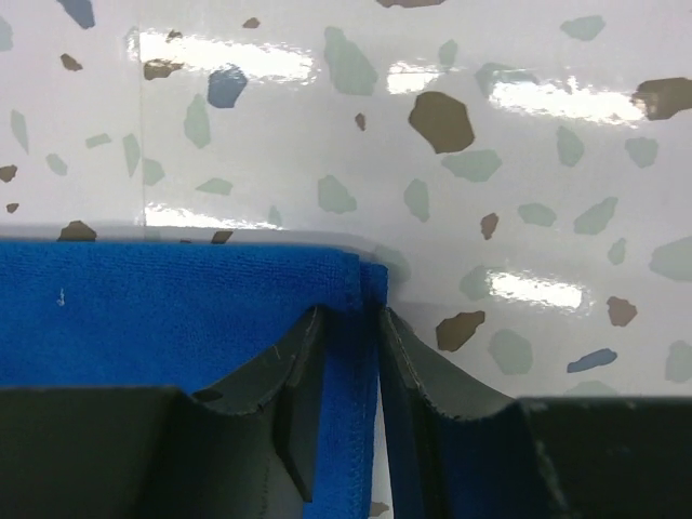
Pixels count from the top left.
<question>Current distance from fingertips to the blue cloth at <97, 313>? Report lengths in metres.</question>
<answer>0.101</answer>
